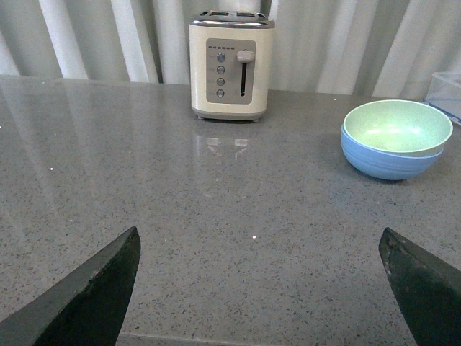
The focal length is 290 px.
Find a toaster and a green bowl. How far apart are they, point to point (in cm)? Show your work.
Toaster: at (231, 42), depth ~ 48.2 cm
Green bowl: at (394, 126), depth ~ 45.5 cm
Gap in the image plane ~ 29.7 cm
Depth gap = 48.2 - 45.5 = 2.7 cm
Total distance = sqrt(gap in the image plane**2 + depth gap**2) = sqrt(29.7**2 + 2.7**2) = 29.8 cm
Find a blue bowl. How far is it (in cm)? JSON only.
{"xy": [382, 165], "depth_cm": 38.1}
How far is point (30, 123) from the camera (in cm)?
54.3
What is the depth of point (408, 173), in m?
0.384
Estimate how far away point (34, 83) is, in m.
0.750
